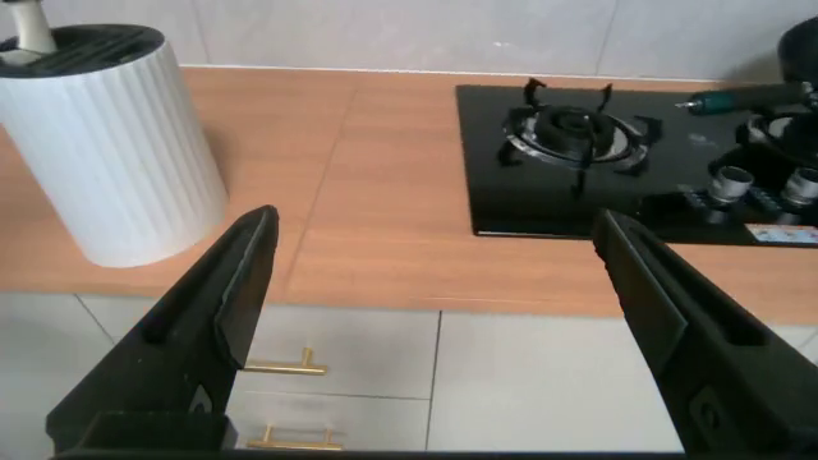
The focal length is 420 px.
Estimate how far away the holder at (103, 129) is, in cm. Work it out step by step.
True size ≈ 23.3 cm
Opposite edges: (64, 28), (153, 260)
Size in pixels = √((153 - 64)² + (260 - 28)²) = 248 px
Distance from the camera = focal length · true size / size in pixels = 420 · 23.3 / 248 = 39.5 cm
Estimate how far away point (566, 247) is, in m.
0.457
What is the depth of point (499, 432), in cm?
67.0
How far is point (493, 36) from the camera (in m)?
0.786
